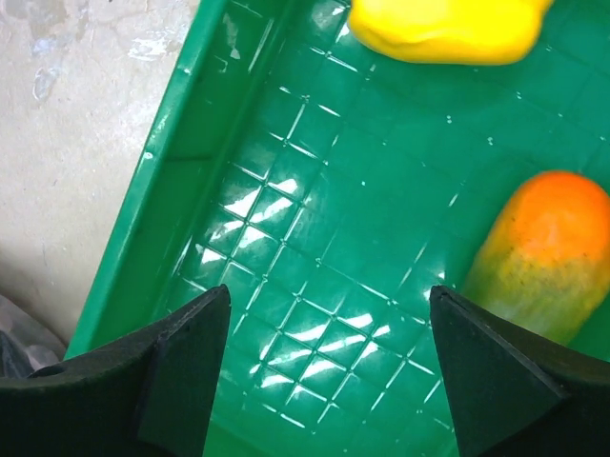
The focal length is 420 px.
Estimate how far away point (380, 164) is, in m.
0.240
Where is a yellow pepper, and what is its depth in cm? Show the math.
Location: (444, 29)
Endpoints: (353, 32), (539, 32)
Apparent size = 539 - 353 = 186 px
Real size ≈ 8.1 cm
Depth = focal length · real size / apparent size = 420 · 8.1 / 186 = 18.3 cm
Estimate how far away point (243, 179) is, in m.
0.254
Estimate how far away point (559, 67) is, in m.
0.216
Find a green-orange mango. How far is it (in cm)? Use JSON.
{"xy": [553, 249], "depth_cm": 18.5}
